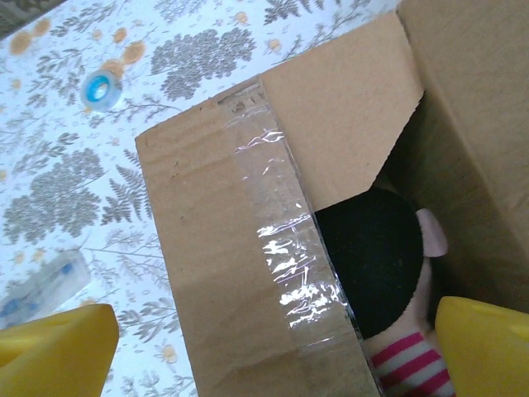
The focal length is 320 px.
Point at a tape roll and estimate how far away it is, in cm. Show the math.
Position in the image: (102, 86)
Edges: (86, 105), (115, 76)
Size in the image = √((115 - 86)² + (105 - 76)²) = 41 px
Actual size ≈ 5.0 cm
Distance from the camera = focal length × actual size / size in the image = 320 × 5.0 / 41 = 39.0 cm
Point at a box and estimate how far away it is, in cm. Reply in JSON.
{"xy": [342, 101], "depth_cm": 13.9}
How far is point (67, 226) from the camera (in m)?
0.373
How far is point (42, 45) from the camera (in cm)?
45.0
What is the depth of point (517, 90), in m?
0.115
